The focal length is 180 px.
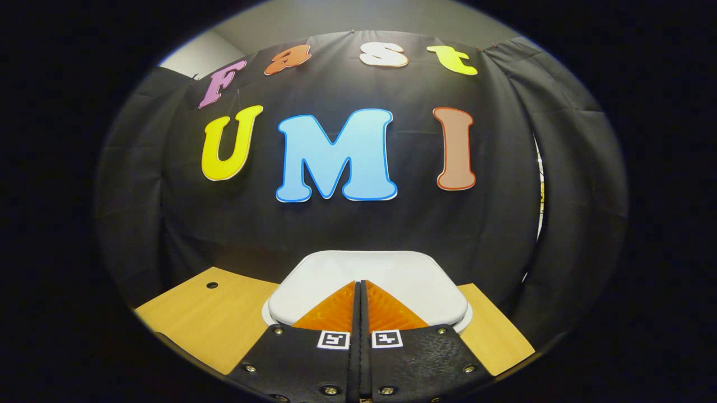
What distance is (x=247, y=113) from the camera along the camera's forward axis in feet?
1.488

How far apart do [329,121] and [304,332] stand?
531 millimetres

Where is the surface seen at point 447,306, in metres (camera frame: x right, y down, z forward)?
(0.079, 0.102, 0.123)

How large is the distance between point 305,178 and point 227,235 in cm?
41.4

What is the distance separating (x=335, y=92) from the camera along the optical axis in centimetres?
44.8

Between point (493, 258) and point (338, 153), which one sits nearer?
point (338, 153)

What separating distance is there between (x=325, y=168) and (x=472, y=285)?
74.5cm

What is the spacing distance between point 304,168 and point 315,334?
472mm

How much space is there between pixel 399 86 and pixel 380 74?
0.297 feet

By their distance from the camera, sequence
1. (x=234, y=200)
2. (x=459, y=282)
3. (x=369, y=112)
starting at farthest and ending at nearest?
(x=459, y=282) > (x=234, y=200) > (x=369, y=112)

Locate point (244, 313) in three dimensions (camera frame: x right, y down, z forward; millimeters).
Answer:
(-337, 352, 348)

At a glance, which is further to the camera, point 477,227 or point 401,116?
point 477,227

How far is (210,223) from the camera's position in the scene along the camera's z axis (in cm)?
52.2

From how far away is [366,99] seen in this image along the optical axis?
44.7 centimetres

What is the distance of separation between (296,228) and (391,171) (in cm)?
33.8

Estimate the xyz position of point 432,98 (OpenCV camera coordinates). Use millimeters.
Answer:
(234, -400, 436)

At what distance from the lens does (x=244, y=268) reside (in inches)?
22.54

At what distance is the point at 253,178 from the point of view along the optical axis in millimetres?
491

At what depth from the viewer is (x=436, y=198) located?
498 millimetres

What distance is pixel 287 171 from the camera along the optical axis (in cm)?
47.7

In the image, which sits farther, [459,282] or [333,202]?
[459,282]

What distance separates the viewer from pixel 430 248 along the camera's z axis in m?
0.541

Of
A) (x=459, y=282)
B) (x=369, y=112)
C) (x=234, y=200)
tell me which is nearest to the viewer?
(x=369, y=112)
